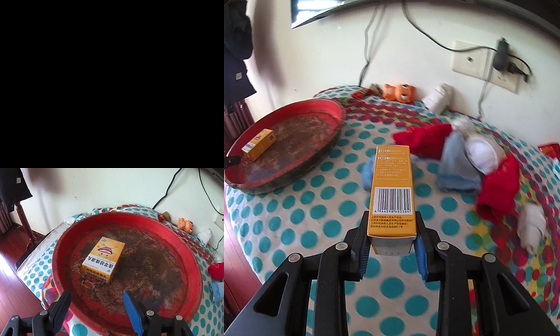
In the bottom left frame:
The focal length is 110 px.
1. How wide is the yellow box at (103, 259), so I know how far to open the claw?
5.3 centimetres
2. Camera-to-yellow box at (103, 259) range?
17.9 centimetres
